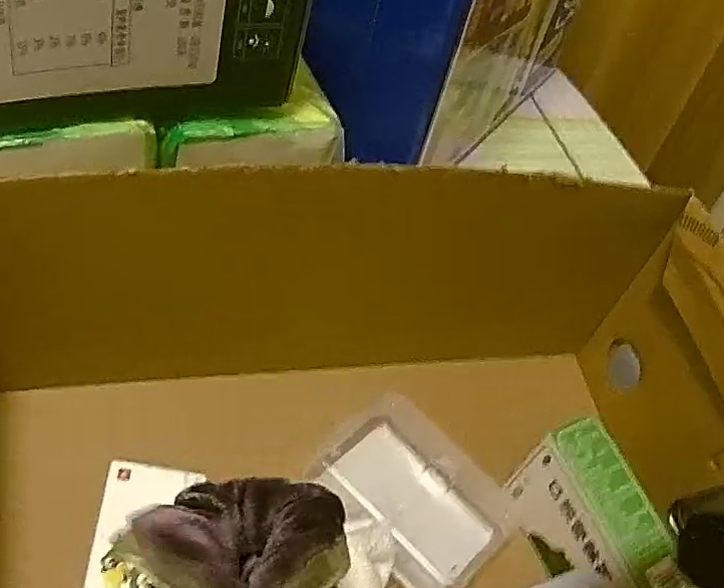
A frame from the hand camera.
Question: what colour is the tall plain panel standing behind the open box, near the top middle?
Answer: blue

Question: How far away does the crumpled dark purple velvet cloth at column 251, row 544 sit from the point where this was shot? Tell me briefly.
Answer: About 139 mm from the camera.

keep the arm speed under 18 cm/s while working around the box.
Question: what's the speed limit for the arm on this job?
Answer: 18 cm/s

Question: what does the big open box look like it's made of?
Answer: brown cardboard

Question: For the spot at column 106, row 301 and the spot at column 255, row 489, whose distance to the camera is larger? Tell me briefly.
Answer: the spot at column 106, row 301

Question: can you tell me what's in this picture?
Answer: an open cardboard box with a crumpled dark purple cloth, a clear plastic case and a green and white carton inside, and more packages behind it.

